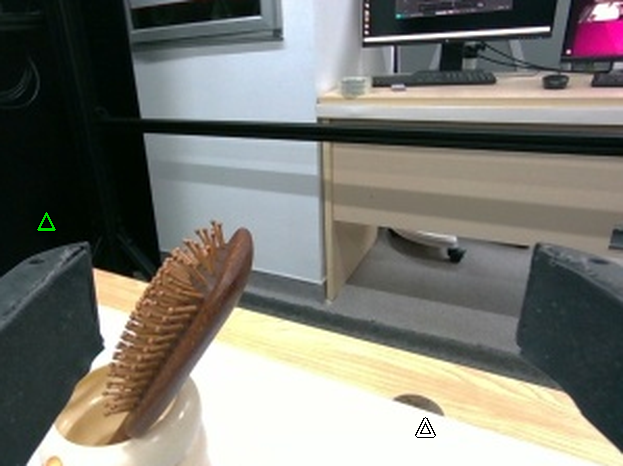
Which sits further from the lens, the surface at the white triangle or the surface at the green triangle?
the surface at the green triangle
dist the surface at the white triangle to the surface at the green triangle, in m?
about 1.518 m
